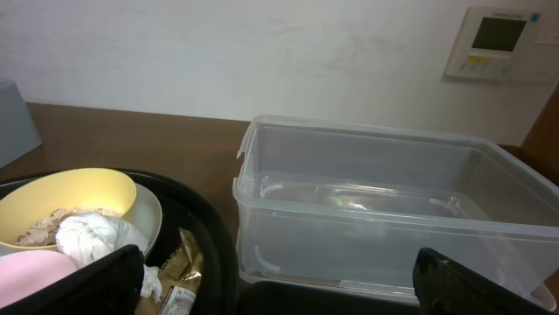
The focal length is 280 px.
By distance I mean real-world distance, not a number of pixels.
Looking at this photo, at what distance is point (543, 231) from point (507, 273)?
6.4cm

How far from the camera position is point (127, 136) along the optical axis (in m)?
0.524

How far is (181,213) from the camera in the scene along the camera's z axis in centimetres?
34.9

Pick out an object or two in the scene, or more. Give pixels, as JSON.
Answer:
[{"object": "clear tub", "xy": [384, 210]}]

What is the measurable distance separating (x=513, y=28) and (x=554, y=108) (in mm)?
208

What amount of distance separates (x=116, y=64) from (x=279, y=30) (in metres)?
0.335

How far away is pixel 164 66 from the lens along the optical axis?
575mm

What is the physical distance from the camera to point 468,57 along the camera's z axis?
56.3cm

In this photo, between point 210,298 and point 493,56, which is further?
point 493,56

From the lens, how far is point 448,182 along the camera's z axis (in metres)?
0.429

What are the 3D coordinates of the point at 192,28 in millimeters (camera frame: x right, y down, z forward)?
(-162, -246, 541)

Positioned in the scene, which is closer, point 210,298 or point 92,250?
point 92,250

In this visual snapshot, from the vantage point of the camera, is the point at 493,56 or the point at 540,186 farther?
the point at 493,56

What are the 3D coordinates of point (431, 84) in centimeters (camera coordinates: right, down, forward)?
(32.8, -15.2, 59.5)

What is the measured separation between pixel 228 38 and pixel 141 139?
0.828 feet

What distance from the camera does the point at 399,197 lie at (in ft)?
1.382

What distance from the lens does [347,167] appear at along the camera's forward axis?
42.1 centimetres

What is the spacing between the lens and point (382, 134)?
396mm
